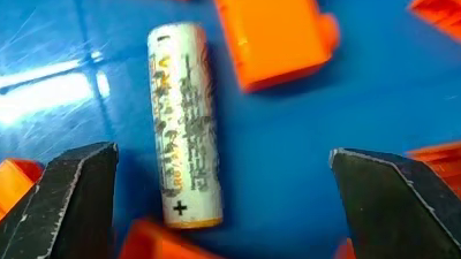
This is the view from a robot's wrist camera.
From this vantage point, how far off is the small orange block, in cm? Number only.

9.9

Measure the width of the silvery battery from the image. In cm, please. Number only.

1.4

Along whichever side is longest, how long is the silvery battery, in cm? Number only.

4.6

